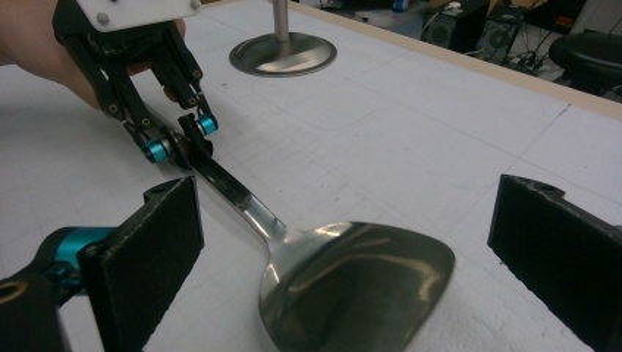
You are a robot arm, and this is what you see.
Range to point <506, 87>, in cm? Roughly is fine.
36 cm
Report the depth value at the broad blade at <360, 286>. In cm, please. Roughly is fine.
18 cm
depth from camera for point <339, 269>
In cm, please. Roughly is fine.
18 cm
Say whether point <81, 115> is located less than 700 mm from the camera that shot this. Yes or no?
yes
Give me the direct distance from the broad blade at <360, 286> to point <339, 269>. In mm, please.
15 mm
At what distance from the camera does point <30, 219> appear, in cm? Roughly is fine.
23 cm
